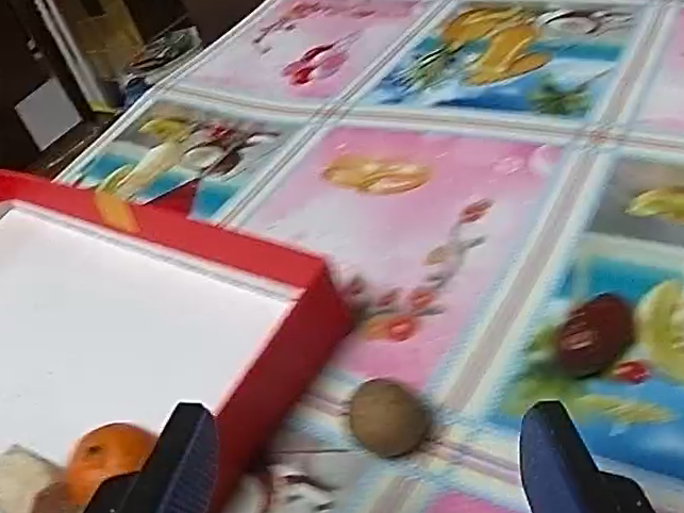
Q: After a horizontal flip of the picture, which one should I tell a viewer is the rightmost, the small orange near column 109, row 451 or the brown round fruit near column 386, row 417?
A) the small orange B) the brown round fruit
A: A
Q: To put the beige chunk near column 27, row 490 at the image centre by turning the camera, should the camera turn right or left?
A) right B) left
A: B
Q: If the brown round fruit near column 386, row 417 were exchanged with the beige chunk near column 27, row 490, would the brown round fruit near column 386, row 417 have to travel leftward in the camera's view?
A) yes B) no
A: A
